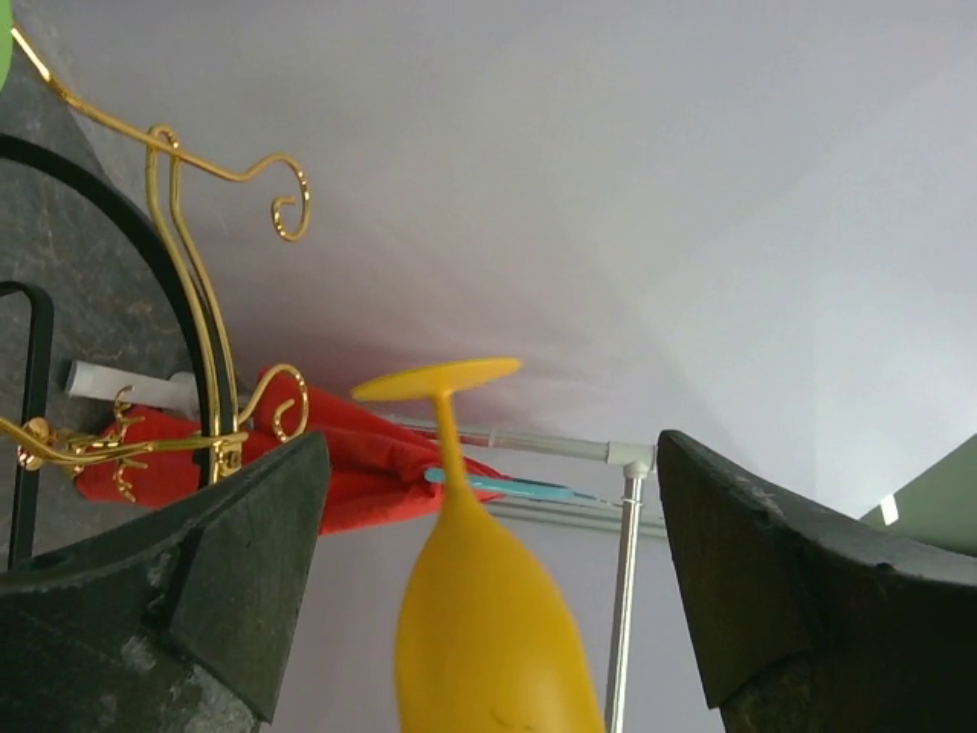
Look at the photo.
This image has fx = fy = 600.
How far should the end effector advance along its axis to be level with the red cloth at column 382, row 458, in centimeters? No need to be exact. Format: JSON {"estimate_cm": 18}
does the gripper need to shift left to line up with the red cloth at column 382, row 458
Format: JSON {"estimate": true}
